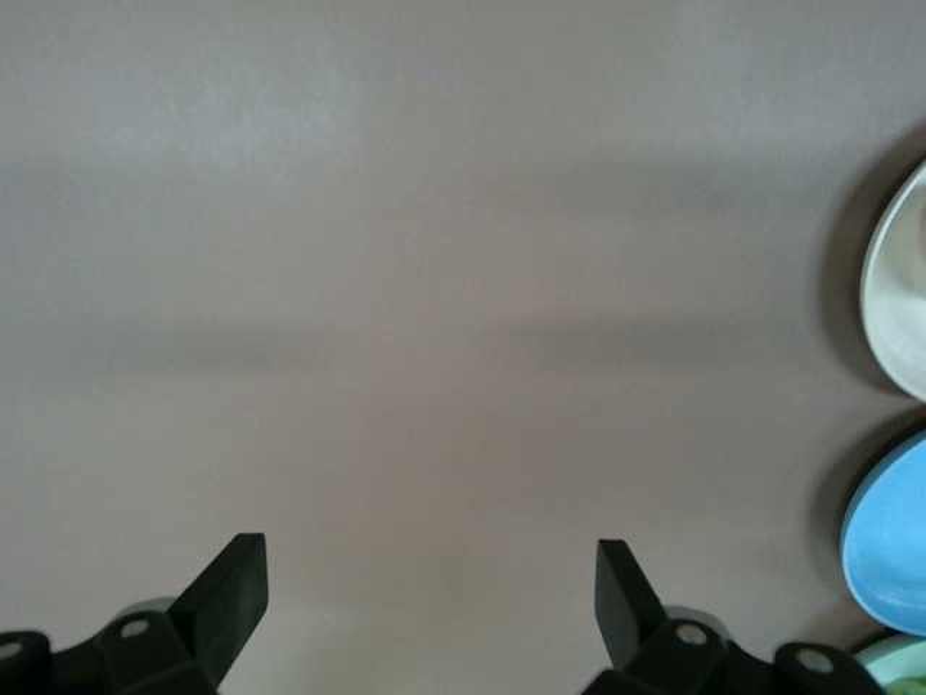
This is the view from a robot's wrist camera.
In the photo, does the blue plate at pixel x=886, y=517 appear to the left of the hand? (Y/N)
N
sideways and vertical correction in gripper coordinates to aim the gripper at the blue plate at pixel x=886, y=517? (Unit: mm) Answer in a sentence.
The sideways and vertical offset from the gripper's axis to the blue plate at pixel x=886, y=517 is 315 mm to the right and 78 mm down.
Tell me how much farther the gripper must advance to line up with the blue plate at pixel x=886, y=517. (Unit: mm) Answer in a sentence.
The along-axis distance from the fingertips to the blue plate at pixel x=886, y=517 works out to 235 mm.
